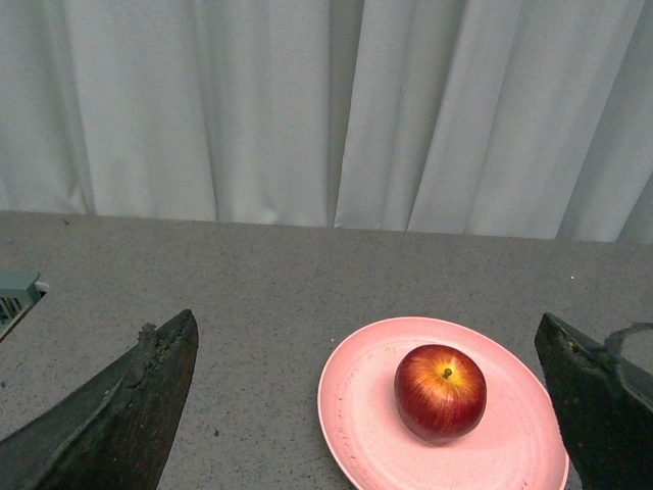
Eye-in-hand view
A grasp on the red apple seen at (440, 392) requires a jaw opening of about 0.08 m.
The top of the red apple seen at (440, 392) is 0.08 m above the table.
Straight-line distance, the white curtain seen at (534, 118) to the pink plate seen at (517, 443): 0.45 m.
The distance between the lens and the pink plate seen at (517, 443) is 0.37 m.
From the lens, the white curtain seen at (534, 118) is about 0.59 m away.
